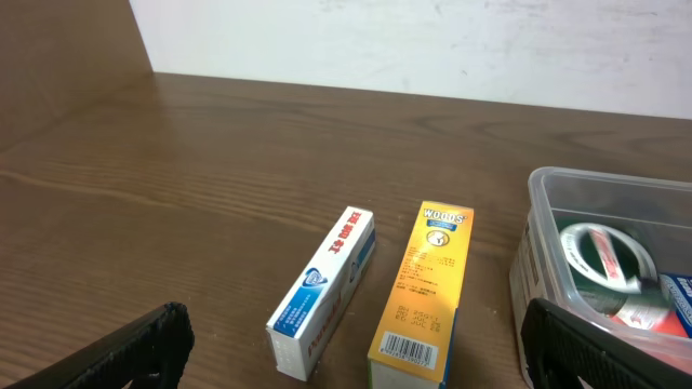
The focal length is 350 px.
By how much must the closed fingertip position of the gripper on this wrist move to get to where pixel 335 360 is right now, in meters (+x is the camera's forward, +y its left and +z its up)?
(0.147, 0.008, -0.081)

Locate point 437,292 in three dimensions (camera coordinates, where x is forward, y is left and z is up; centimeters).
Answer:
(21.6, -5.4, -6.0)

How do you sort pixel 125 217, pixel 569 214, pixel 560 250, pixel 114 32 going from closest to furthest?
1. pixel 560 250
2. pixel 569 214
3. pixel 125 217
4. pixel 114 32

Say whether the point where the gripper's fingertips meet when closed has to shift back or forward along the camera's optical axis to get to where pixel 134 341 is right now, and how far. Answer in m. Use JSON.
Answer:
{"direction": "back", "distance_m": 0.018}

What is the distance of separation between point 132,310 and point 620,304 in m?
0.343

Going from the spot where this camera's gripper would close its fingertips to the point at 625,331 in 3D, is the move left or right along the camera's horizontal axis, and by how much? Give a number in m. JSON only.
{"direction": "right", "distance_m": 0.122}

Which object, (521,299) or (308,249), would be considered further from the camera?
(308,249)

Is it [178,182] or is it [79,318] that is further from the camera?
[178,182]

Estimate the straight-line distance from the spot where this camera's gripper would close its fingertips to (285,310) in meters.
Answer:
0.129

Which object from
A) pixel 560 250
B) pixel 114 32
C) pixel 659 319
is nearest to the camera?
pixel 560 250

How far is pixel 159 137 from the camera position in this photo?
48.6 centimetres

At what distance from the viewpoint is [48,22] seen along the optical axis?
49.8 cm

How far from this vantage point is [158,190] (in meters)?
0.391

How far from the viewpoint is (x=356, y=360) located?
0.242m

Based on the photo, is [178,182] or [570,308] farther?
[178,182]

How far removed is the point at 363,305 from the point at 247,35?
51.3 cm

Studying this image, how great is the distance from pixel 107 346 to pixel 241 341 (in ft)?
0.653

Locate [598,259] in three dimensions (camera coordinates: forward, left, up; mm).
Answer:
(230, -165, -43)

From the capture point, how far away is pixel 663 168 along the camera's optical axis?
1.388 ft

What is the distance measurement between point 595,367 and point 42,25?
69.8 cm

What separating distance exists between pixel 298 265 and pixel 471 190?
20.9 centimetres

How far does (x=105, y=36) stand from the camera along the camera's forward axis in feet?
1.910

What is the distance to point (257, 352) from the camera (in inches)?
9.70

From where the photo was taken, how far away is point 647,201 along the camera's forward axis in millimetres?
246

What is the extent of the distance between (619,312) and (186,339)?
24.9 cm

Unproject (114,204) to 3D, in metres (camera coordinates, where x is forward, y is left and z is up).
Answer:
(0.373, 0.252, -0.010)

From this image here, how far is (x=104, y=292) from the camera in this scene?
0.285 m
